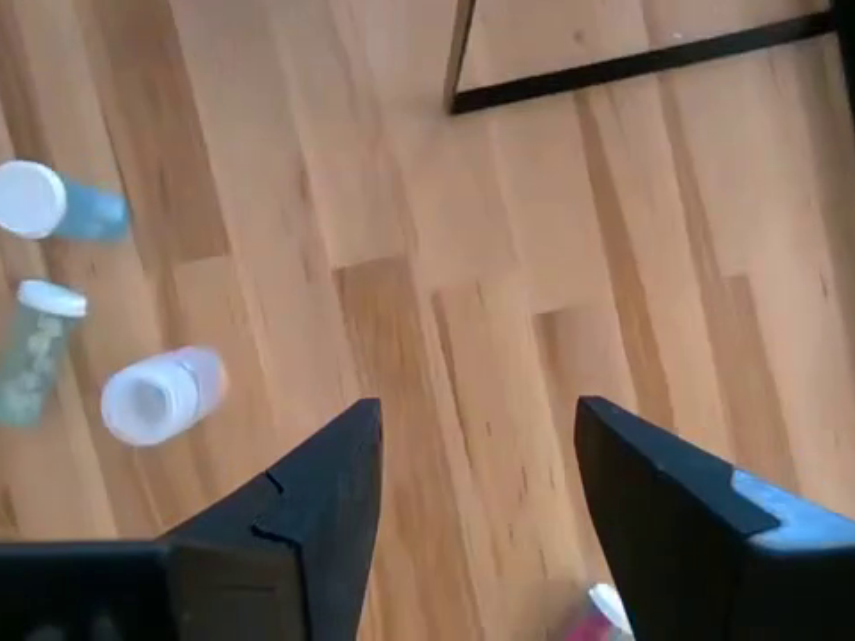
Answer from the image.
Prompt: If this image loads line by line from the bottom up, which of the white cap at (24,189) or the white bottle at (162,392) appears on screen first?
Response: the white bottle

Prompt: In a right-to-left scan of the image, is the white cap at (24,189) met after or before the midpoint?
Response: after

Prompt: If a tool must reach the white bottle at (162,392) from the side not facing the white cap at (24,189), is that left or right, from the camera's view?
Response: right

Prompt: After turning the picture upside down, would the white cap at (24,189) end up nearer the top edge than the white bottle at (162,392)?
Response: no

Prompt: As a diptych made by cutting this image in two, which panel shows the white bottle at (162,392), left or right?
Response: left

